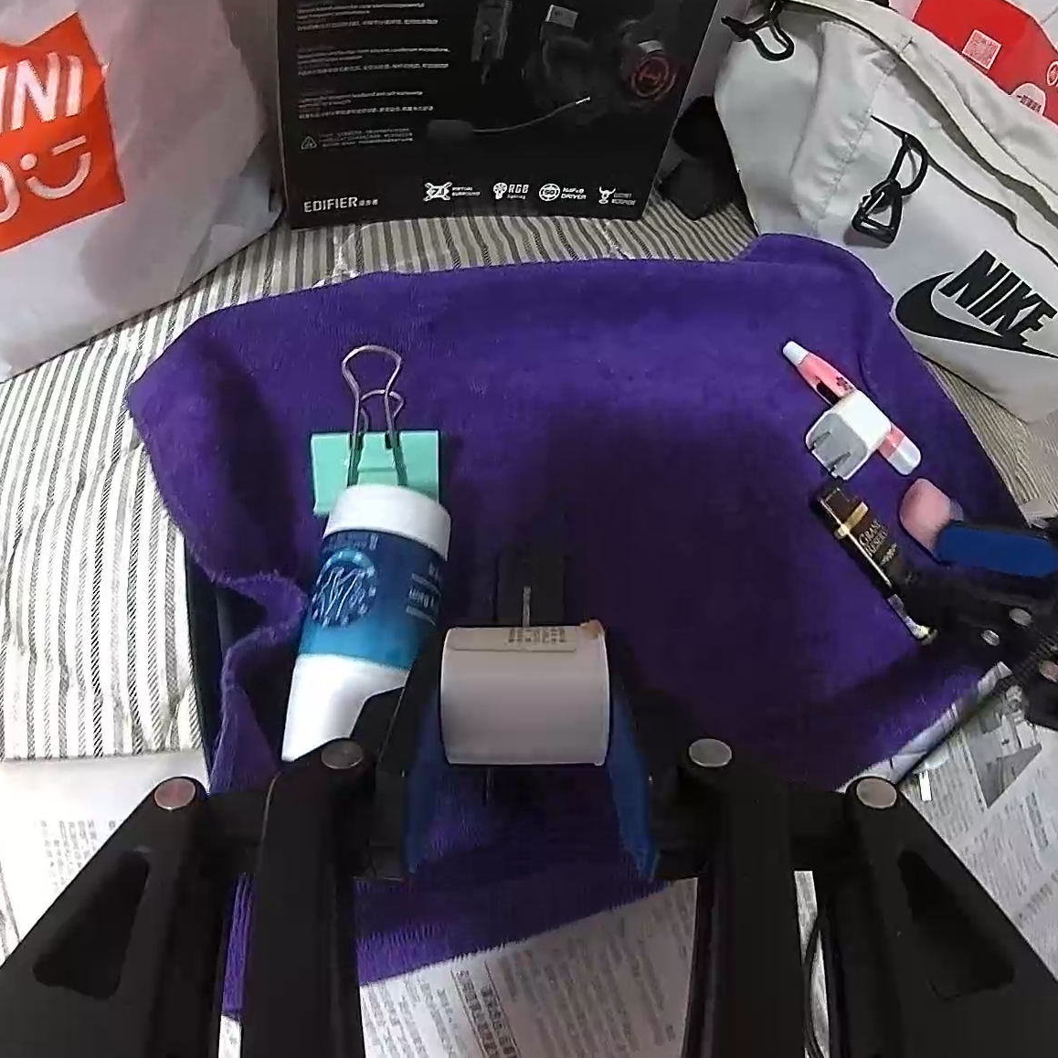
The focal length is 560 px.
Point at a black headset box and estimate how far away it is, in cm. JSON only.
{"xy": [488, 41], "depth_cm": 19.2}
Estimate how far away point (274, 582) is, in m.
0.139
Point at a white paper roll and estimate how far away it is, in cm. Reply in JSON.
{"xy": [523, 697], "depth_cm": 9.9}
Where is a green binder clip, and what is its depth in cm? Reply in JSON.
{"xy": [361, 458], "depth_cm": 17.1}
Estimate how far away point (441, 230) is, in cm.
27.6
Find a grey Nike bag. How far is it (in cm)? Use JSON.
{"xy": [869, 140], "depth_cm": 20.9}
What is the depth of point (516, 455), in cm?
20.0
